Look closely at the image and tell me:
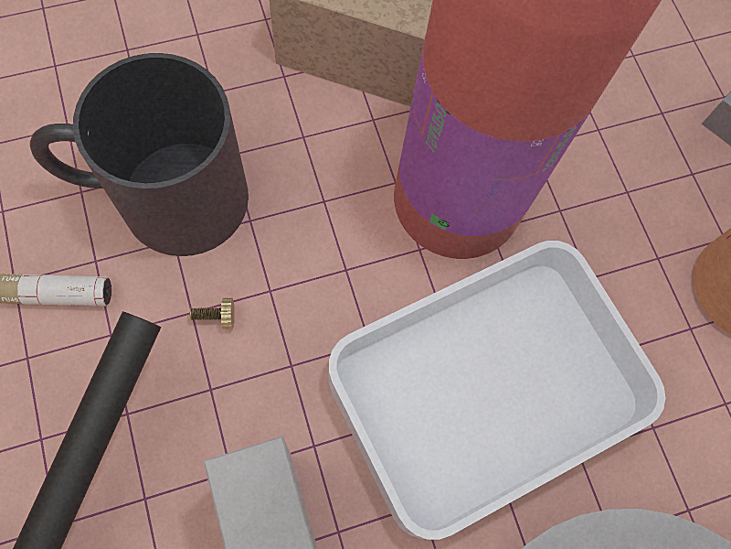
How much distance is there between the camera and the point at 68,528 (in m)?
0.37

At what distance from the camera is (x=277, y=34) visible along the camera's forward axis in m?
0.49

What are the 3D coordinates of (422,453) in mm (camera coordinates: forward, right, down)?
(436, 34, 107)

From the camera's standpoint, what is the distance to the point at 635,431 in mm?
415

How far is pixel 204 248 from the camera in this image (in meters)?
0.47

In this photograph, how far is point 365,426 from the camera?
1.443 feet

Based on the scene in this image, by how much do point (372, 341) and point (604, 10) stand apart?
25.1 cm

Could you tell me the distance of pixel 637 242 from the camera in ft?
1.62

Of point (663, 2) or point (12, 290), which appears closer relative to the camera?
point (12, 290)

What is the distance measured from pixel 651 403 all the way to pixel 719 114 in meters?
0.22

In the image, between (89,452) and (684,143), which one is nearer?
(89,452)

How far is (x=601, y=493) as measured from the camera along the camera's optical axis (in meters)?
0.44

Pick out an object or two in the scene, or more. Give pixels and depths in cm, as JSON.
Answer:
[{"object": "battery", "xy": [55, 289], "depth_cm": 44.2}, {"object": "tray", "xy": [492, 388], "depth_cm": 45.2}, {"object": "mug", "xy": [157, 143], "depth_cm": 48.5}, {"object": "bolt", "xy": [217, 313], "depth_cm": 44.9}]

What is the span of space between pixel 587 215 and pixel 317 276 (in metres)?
0.19

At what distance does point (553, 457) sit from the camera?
1.443 feet

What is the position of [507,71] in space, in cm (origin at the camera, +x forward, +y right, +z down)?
(29.1, 5.7, -8.1)

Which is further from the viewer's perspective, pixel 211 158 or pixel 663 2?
pixel 663 2

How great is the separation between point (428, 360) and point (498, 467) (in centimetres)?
7.6
